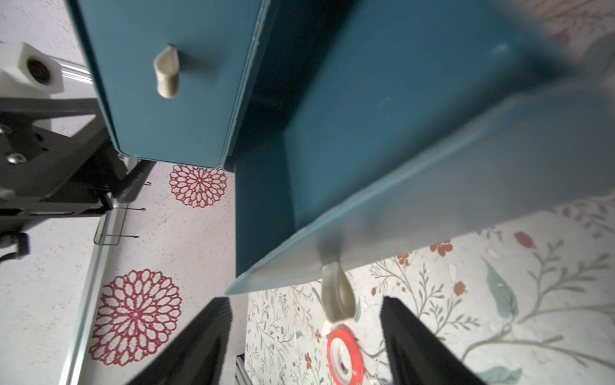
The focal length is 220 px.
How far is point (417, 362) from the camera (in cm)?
7.1
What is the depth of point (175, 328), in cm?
60.6
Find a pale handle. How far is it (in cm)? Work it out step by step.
Location: (338, 295)
Edges: (321, 295), (351, 287)
Apparent size = √((351 - 321)² + (295 - 287)²) = 31 px
True size ≈ 1.4 cm
Distance from the camera = focal length × true size / apparent size = 220 × 1.4 / 31 = 9.9 cm
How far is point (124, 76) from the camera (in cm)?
11.7
